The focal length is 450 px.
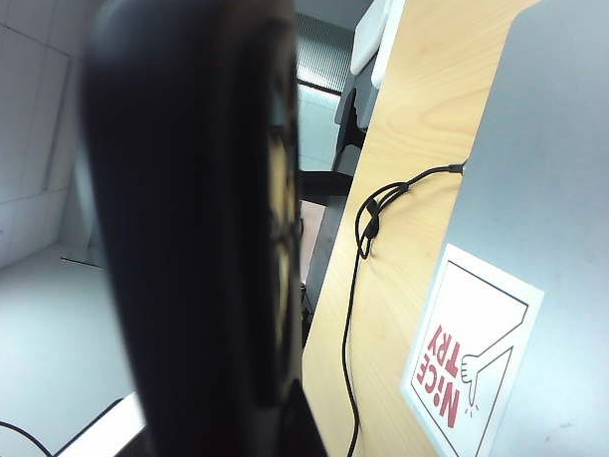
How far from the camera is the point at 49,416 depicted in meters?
2.804

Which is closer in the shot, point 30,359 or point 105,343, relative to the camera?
point 30,359

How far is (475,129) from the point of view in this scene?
30.9 cm

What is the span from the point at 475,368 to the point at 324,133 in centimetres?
493.6

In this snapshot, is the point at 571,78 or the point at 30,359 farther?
the point at 30,359

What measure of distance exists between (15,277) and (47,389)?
4.700ft

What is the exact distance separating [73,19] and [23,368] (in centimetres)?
292.0

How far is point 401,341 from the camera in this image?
1.129 feet

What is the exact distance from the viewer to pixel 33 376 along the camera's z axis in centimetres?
305.0

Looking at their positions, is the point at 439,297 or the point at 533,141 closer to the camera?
the point at 533,141

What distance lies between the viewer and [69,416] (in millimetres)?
2830

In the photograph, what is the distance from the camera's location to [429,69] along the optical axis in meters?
0.433

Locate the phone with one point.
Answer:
(186, 207)

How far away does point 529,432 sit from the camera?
163 millimetres

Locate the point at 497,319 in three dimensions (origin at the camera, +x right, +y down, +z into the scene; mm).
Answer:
(84, 40, 198)

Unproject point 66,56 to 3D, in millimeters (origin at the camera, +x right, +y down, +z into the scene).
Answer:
(-2106, -1523, 4036)

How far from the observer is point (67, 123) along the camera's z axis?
14.161ft

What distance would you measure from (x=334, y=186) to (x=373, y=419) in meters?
1.248
